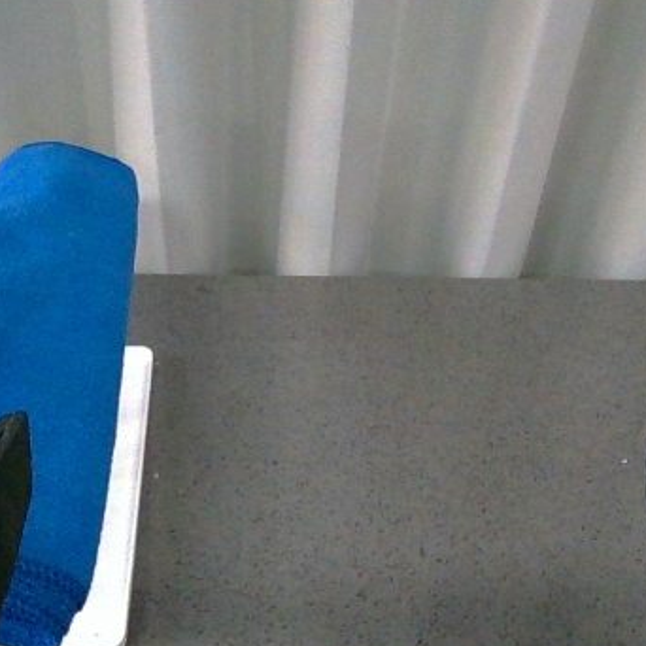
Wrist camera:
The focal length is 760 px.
Forward gap along the tool axis between gripper tips and the towel near (2, 371), in inches? -> about 6.9 in
